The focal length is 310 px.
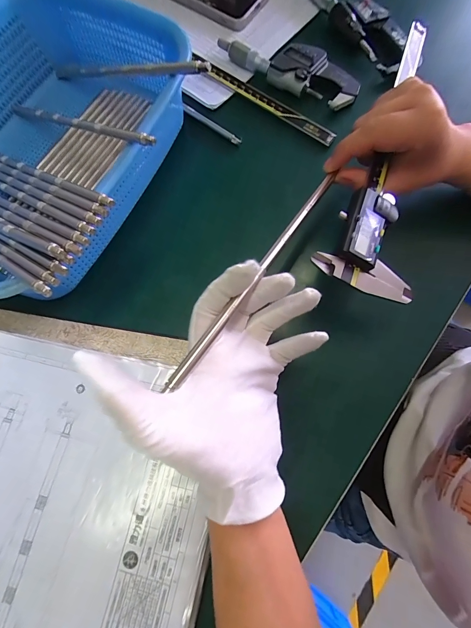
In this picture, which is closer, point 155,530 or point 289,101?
point 155,530

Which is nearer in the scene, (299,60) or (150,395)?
(150,395)

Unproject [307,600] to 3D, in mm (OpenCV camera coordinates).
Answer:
(48, 189, 203)

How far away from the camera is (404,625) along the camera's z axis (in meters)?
0.76

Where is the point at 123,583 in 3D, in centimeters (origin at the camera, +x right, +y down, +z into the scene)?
(-7.6, 18.4, 21.4)

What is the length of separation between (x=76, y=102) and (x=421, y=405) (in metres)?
0.50

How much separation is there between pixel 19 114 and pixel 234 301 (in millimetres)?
337

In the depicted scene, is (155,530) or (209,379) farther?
(155,530)

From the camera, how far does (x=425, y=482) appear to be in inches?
10.33

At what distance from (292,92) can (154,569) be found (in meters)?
0.45

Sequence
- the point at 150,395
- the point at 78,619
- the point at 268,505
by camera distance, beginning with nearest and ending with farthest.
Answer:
the point at 150,395, the point at 268,505, the point at 78,619

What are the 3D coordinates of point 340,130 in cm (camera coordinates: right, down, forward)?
(11.0, -19.1, 32.7)

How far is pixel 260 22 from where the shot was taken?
353mm

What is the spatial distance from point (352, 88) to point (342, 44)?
70 millimetres

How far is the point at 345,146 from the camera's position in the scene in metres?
0.23

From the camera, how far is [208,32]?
37.9 centimetres

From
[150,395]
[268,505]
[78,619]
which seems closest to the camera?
[150,395]

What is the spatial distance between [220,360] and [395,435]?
256 millimetres

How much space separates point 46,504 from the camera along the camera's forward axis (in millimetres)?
229

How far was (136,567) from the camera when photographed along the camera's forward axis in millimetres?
216

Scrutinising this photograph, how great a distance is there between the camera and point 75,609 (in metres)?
0.21

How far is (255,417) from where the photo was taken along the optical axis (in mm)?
201

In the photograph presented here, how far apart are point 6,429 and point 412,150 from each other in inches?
14.57
